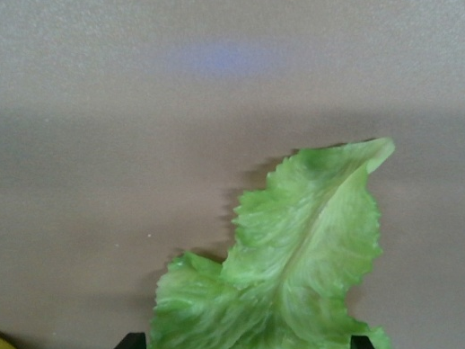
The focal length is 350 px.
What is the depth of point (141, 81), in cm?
13.3
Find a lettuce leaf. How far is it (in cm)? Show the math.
Pixel: (250, 331)
Opposite edges: (159, 280), (352, 284)
Size in pixels = sqrt((352 - 159)^2 + (284 - 280)^2) = 193 px
Real size: about 8.5 cm
Distance = focal length * real size / size in pixels = 350 * 8.5 / 193 = 15.4 cm
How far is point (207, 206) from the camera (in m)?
0.15
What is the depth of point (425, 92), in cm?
14.6
